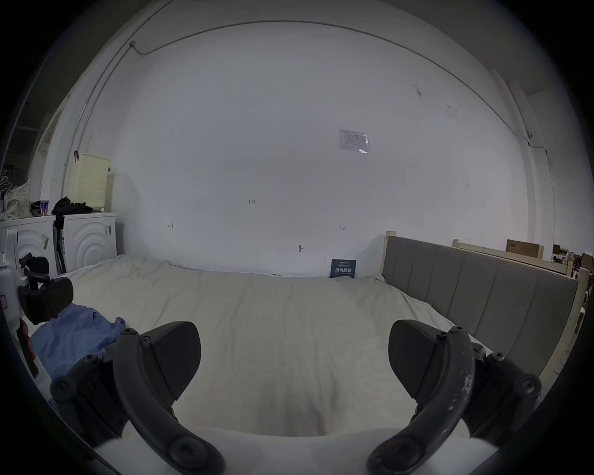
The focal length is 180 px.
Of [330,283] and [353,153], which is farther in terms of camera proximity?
[353,153]

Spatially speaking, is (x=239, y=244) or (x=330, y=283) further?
(x=239, y=244)

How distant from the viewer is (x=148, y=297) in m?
0.528

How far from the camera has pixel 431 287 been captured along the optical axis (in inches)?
23.74

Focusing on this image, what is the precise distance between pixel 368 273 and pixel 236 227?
38.86 inches

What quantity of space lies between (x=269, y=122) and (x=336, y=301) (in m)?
1.210

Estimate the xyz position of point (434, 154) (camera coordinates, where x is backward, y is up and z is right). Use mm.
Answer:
(-1130, 746, 1223)

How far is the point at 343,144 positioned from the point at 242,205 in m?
0.825

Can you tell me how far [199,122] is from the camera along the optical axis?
3.388 ft

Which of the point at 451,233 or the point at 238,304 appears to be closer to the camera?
the point at 238,304

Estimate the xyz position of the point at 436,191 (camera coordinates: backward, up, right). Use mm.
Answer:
(-1166, 401, 1193)

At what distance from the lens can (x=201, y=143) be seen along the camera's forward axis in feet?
3.465

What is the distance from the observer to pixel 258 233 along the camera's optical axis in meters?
1.140

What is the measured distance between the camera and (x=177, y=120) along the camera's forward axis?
3.323 ft

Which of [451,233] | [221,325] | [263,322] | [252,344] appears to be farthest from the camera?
[451,233]

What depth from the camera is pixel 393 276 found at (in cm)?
93.4

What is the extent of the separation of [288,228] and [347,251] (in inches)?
17.13

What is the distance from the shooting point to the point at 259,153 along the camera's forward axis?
1.089m

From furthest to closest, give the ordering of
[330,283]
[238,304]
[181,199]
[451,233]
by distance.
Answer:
[451,233] > [181,199] > [330,283] > [238,304]

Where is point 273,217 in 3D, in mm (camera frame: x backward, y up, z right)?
(-1136, 135, -157)

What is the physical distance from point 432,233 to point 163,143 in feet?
7.768

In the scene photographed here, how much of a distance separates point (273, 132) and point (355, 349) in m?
1.285

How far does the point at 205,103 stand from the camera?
101.2 centimetres
